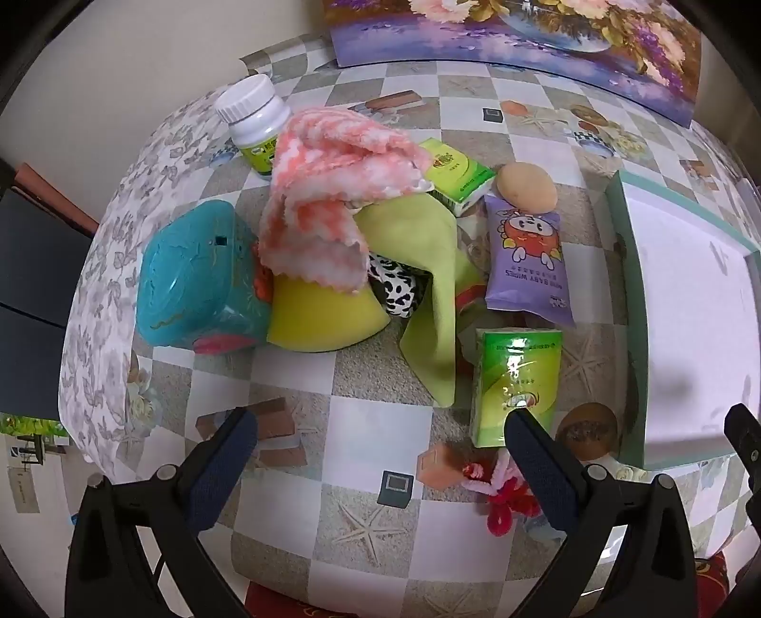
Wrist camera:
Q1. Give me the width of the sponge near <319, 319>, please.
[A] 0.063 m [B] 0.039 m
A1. [B] 0.039 m

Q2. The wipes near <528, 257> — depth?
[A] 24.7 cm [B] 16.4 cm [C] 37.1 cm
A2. [B] 16.4 cm

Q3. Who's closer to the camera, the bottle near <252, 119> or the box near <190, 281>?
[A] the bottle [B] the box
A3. [B] the box

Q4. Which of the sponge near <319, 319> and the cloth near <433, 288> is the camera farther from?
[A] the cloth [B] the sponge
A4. [B] the sponge

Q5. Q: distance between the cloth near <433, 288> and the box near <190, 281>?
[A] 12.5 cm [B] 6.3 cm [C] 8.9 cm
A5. [A] 12.5 cm

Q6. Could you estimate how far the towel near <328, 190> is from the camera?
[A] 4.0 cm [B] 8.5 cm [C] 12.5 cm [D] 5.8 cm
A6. [C] 12.5 cm

